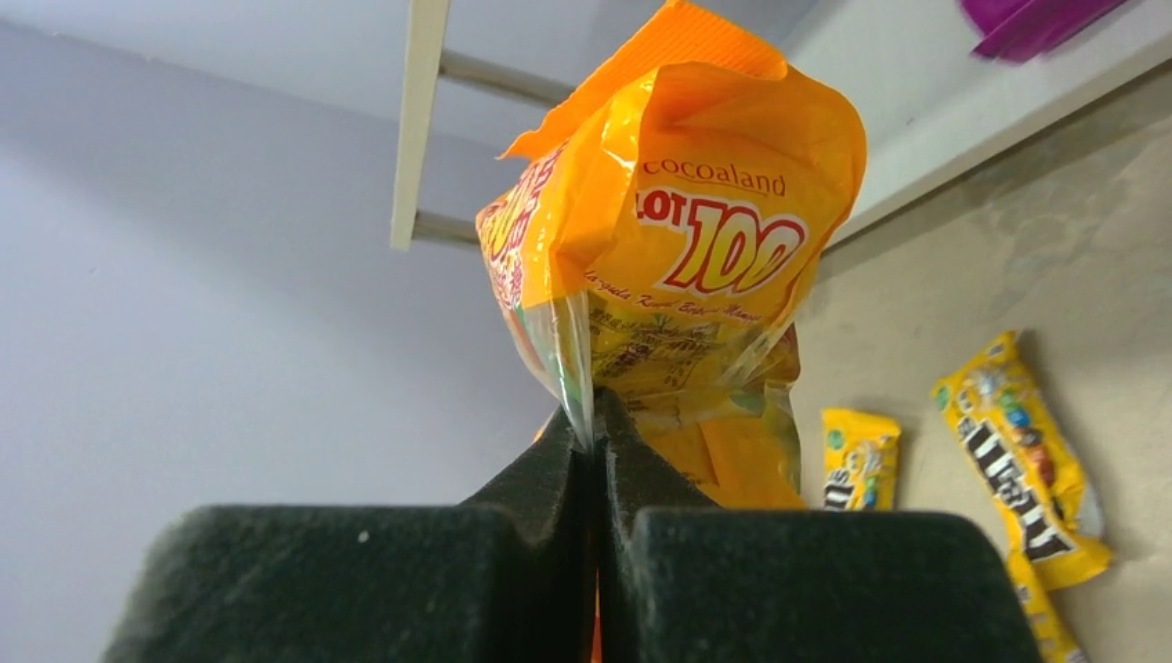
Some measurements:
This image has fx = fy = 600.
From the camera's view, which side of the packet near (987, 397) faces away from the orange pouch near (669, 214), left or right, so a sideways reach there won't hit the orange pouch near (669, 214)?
right

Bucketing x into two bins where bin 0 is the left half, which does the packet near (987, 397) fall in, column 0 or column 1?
column 1

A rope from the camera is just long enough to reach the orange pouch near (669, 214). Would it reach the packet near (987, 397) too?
no

